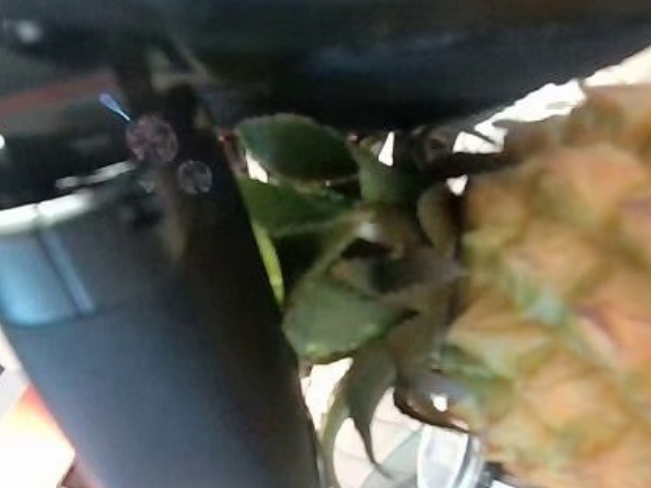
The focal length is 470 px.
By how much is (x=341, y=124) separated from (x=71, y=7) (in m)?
0.03

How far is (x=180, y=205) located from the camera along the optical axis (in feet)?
0.16

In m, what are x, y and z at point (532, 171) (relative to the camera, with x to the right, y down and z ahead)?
(0.027, -0.009, 0.064)

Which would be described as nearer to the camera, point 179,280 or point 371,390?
point 179,280

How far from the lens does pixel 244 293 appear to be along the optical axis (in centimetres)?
5.4

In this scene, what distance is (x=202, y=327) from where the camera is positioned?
2.01 inches

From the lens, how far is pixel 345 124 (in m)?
0.06

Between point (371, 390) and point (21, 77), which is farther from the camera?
point (371, 390)

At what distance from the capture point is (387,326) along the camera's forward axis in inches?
2.62

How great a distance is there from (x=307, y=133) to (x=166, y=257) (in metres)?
0.03

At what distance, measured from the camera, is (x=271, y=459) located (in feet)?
0.20

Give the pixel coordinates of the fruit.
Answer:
[620,327]

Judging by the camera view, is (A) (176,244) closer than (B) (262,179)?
Yes

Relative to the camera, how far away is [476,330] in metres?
0.07

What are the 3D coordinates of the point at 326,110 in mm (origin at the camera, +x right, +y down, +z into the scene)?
(0, -17, 59)

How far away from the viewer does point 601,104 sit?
6.5cm
